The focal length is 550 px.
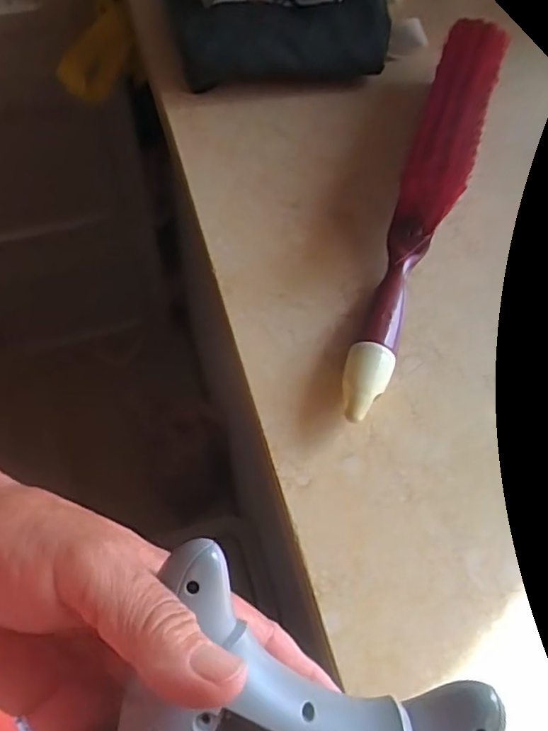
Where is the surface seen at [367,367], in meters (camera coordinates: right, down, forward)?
(0.060, 0.001, 0.352)

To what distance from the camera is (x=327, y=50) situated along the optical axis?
0.505 m

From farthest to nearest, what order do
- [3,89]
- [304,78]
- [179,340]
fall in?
[179,340] → [3,89] → [304,78]

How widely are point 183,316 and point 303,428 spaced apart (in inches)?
38.73

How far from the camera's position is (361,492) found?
348 millimetres

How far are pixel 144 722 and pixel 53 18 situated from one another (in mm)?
762

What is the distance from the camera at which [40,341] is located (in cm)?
127.2

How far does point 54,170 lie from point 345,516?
75.4 centimetres

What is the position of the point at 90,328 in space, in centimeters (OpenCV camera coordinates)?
(-42.7, -8.7, 128.6)

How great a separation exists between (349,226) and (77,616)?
348mm

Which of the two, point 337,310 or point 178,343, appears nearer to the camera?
point 337,310

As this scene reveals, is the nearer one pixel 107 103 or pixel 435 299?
pixel 435 299

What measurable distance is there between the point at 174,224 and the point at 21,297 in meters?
0.369

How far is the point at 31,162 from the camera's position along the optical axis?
830mm

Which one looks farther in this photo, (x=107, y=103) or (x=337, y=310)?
(x=107, y=103)

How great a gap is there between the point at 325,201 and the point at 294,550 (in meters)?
0.273

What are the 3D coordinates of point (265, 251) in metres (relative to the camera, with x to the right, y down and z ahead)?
(-0.006, -0.087, 0.423)

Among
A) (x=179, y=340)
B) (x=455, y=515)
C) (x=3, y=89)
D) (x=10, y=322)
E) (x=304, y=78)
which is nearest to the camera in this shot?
(x=455, y=515)

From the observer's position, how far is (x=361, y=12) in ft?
1.657

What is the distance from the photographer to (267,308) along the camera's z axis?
1.328ft

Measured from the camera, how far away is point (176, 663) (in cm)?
16.1

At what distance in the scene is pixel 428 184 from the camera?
0.370m

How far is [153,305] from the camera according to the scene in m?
1.261
